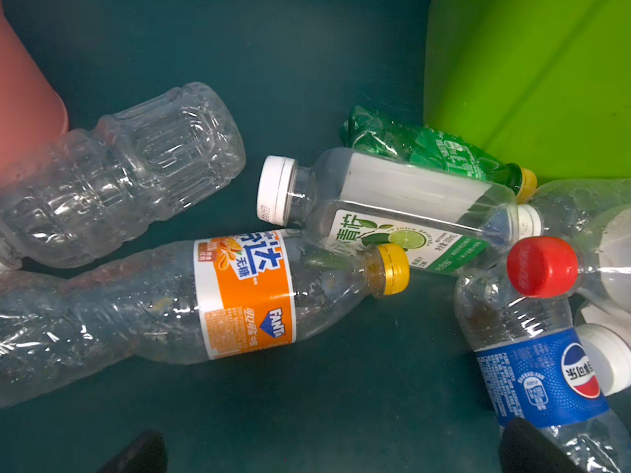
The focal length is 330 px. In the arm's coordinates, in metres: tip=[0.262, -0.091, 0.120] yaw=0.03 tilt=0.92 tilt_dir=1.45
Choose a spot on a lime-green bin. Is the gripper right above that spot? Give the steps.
Lime-green bin: at (617, 44)
Going straight down, the gripper lands at: (288, 424)
Offset right in the image ~ 0.161 m
Offset up in the image ~ 0.174 m
Image right, in the arm's axes = (cos(yaw), sin(yaw)) = (cos(0.03), sin(0.03)) = (1.000, 0.030)
Image up, in the arm's axes = (-sin(yaw), cos(yaw)) = (-0.030, 1.000)
Move = offset right * image right + offset up * image up = 0.161 * (1.000, 0.030) + 0.174 * (-0.030, 1.000) = (0.156, 0.179) m
New position = tip + move = (0.262, -0.091) + (0.156, 0.179) = (0.418, 0.088) m
Length of the move = sqrt(0.156**2 + 0.179**2) = 0.237 m
Lined up (within 0.02 m)? 0.237 >= 0.02, so no
